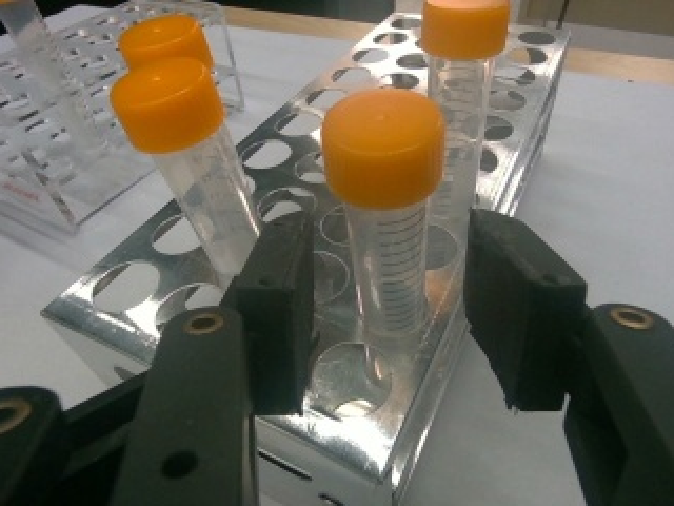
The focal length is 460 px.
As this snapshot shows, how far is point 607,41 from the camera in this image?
1450 millimetres

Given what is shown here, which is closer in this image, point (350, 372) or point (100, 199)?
point (350, 372)

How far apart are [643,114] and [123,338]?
349mm

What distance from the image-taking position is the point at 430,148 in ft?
0.242

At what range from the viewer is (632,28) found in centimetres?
122.6

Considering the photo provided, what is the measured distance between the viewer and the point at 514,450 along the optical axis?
0.160 metres

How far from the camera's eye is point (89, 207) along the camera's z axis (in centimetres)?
26.7

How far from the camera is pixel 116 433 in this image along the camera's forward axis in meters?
0.067

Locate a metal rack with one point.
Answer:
(173, 317)

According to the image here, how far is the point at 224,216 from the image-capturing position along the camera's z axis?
11.7 centimetres

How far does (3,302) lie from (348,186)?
0.229 meters

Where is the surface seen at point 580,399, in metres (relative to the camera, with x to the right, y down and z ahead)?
(0.040, 0.024, 0.074)

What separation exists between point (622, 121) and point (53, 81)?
0.345 metres

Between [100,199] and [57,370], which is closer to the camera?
[57,370]

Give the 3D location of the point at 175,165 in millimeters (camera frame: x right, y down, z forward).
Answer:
(-35, -19, 102)

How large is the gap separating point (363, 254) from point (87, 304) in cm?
8.3

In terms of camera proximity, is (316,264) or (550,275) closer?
(550,275)

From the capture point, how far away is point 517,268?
7.9 centimetres
